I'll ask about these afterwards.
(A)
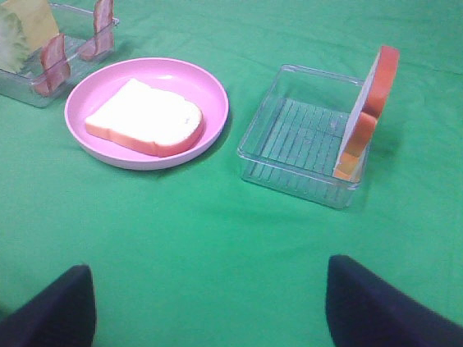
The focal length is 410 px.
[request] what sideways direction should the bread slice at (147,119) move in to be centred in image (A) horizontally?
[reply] Right.
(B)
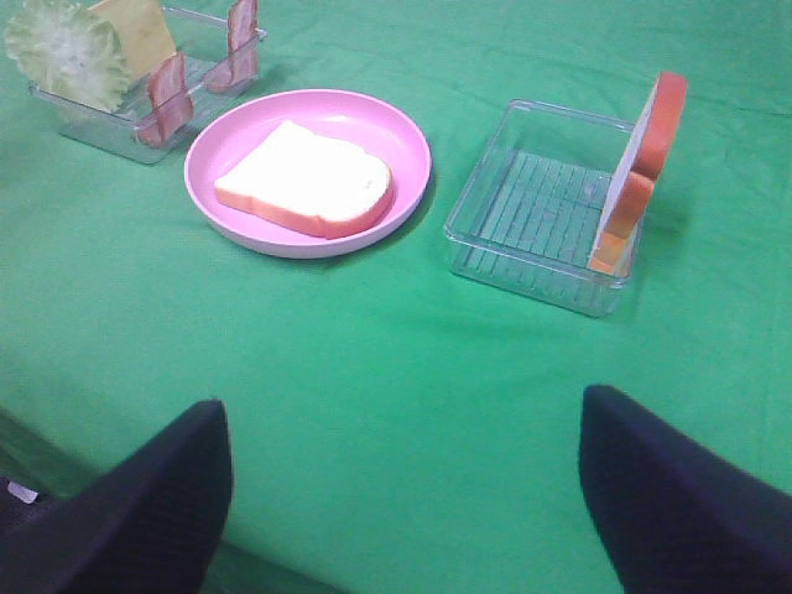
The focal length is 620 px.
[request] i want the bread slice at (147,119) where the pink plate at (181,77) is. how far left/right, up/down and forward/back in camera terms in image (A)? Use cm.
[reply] 3.8 centimeters to the right, 7.3 centimeters up, 8.5 centimeters forward.
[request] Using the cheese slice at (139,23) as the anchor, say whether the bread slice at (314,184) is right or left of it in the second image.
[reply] Right.
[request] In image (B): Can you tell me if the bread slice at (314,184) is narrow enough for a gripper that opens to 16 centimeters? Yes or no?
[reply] Yes.
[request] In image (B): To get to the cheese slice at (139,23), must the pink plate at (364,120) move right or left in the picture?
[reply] Left.
